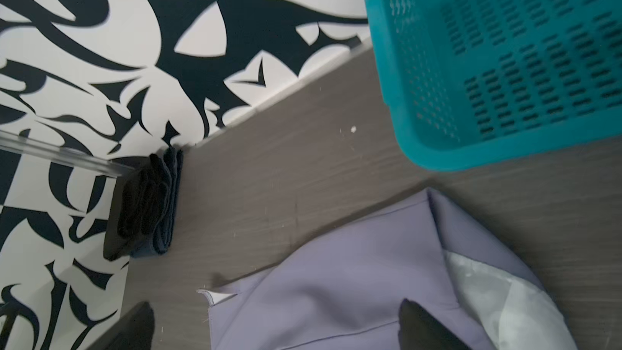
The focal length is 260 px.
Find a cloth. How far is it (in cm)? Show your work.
Pixel: (146, 222)
Opposite edges: (122, 198), (176, 206)
Size in pixels = sqrt((176 - 122)^2 + (206 - 198)^2) = 55 px
Real size ≈ 12.4 cm
Distance = focal length * real size / size in pixels = 260 * 12.4 / 55 = 58.6 cm
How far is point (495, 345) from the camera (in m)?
0.21
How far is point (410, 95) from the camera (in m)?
0.21
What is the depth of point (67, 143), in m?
0.69
